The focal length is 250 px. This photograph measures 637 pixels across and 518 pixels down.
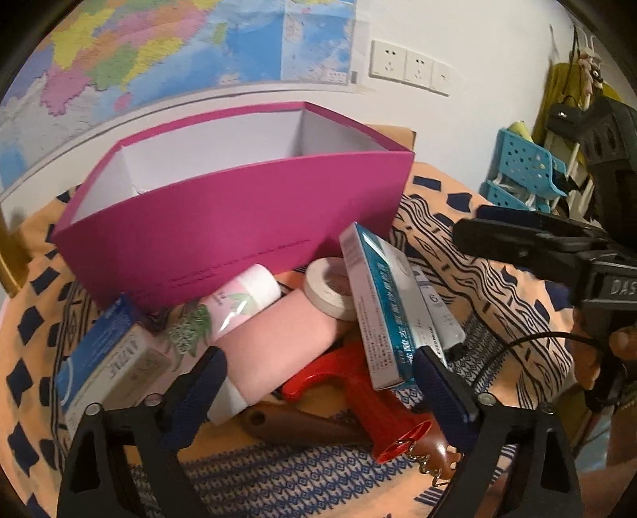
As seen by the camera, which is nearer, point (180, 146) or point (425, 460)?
point (425, 460)

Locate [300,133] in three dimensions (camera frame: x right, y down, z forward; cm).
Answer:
(-3.1, -23.9, 34.7)

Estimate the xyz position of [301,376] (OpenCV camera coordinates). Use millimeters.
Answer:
(-11, 59, 144)

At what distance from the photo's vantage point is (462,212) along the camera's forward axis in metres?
0.325

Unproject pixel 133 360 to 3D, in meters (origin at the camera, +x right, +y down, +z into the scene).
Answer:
(-0.108, 0.046, 0.106)

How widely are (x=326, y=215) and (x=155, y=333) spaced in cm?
15.8

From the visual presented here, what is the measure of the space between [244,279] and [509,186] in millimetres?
930

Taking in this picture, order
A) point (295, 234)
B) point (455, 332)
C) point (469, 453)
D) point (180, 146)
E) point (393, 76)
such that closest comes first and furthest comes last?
point (469, 453) < point (455, 332) < point (295, 234) < point (180, 146) < point (393, 76)

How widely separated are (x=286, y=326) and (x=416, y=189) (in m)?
0.323

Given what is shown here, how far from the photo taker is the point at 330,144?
11.49 inches

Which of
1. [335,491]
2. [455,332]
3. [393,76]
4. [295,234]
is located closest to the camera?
[335,491]

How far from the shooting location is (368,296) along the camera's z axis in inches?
5.65

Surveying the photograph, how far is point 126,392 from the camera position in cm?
10.4

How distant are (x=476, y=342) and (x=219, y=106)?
1.557 ft

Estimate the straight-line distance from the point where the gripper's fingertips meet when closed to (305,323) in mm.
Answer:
30

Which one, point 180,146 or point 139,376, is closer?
point 139,376

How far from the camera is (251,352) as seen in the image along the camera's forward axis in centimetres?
13.6

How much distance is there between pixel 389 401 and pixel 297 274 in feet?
0.440

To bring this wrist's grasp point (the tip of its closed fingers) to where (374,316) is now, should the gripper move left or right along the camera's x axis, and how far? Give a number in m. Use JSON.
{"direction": "right", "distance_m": 0.031}

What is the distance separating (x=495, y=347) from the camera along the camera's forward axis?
0.170 meters

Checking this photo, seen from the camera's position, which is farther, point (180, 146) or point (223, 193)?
point (180, 146)

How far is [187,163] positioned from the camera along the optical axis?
0.297 m

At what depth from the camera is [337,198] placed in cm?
18.1

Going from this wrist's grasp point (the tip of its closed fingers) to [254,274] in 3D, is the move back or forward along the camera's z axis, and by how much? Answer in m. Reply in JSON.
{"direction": "forward", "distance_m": 0.040}

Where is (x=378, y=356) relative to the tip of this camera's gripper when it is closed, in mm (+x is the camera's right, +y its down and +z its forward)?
(31, 6, -8)

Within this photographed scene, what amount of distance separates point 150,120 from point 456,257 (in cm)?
49.3

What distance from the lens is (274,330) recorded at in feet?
0.491
